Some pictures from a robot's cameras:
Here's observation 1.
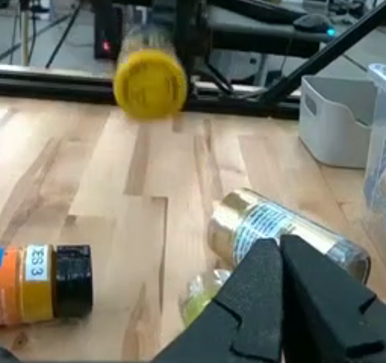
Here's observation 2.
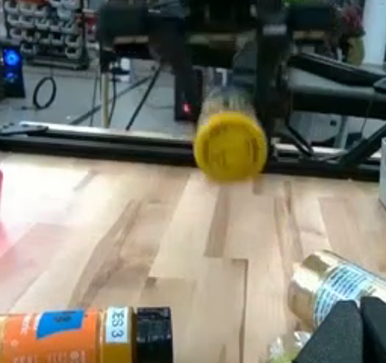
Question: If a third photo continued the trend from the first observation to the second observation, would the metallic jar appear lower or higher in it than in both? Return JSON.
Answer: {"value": "lower"}

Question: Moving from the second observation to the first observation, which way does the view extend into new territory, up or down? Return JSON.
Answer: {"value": "down"}

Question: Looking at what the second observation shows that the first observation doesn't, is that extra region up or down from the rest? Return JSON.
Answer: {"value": "up"}

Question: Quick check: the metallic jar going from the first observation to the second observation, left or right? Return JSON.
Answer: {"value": "right"}

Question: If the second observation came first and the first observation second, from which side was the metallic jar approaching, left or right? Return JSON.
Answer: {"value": "right"}

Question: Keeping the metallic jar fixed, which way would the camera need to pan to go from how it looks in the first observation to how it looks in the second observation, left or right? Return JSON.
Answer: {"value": "left"}

